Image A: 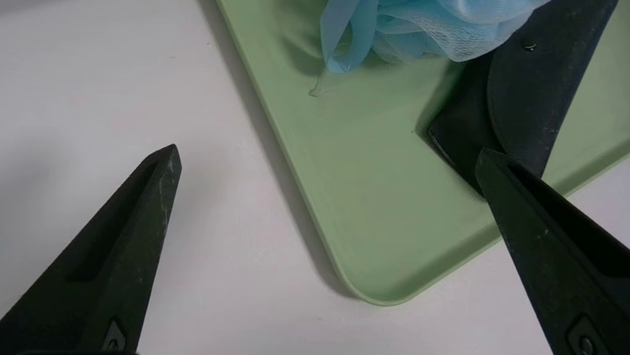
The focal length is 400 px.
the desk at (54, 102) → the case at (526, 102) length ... 265 mm.
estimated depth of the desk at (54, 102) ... 190 mm.
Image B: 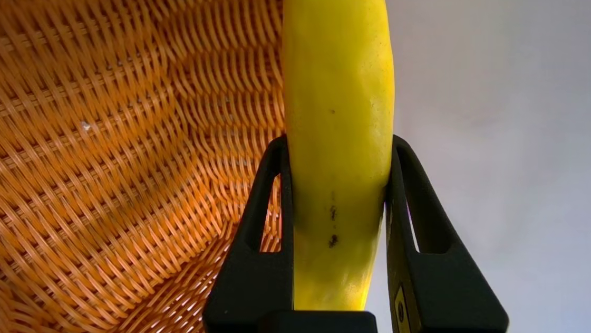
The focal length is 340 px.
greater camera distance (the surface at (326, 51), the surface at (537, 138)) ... The surface at (537, 138).
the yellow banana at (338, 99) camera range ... 92 mm.
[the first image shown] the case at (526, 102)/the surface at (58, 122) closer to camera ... The surface at (58, 122).
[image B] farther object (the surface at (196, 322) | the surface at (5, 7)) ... The surface at (196, 322).
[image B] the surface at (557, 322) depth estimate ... 247 mm.
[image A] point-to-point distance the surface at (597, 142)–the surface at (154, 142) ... 329 mm.
